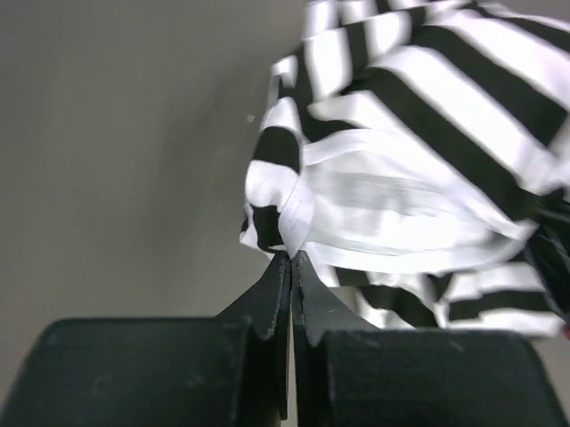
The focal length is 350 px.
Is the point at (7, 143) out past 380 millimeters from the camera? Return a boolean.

False

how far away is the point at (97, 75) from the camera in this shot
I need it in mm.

195

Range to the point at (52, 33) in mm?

188

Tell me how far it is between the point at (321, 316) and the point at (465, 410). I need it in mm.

51

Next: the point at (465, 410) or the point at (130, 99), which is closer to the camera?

point at (465, 410)

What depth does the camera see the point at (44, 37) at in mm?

188

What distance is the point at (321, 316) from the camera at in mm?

79

